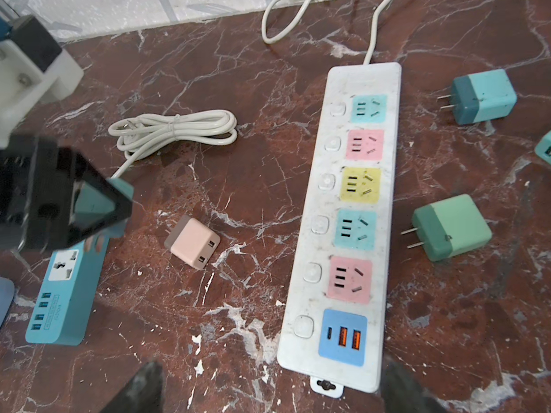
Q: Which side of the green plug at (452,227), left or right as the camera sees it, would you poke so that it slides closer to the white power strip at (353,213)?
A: Right
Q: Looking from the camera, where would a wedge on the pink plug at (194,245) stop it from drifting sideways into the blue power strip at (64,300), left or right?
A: Left
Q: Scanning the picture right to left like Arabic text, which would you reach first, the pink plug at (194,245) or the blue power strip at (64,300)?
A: The pink plug
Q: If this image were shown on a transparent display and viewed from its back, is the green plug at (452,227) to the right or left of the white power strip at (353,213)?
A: Left
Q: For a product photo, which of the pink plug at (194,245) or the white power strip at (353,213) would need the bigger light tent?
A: The white power strip
